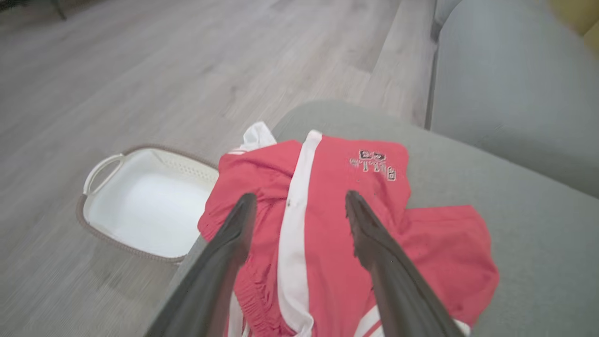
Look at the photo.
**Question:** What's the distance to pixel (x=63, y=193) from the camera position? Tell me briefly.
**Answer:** Looks like 623 millimeters.

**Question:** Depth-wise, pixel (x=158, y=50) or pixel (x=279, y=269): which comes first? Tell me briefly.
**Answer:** Looks like pixel (x=279, y=269).

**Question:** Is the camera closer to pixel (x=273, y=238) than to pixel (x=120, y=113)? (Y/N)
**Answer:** Y.

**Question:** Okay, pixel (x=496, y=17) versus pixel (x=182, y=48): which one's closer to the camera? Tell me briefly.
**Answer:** pixel (x=496, y=17)

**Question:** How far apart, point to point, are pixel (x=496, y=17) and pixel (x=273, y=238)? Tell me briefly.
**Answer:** The distance is about 1196 millimeters.

